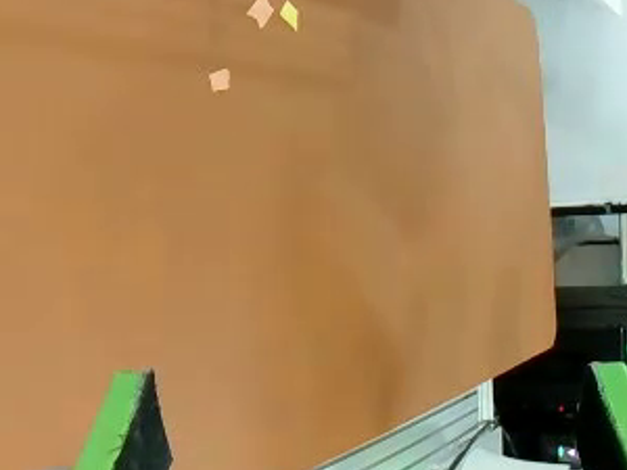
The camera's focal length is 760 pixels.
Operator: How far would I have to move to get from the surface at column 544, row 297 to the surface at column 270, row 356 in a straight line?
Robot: ~27.2 in
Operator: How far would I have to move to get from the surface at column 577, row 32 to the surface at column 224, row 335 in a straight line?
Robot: ~76.3 in
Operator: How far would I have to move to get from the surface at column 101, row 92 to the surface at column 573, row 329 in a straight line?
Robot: ~69.1 in
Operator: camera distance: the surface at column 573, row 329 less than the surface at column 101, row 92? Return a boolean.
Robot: False
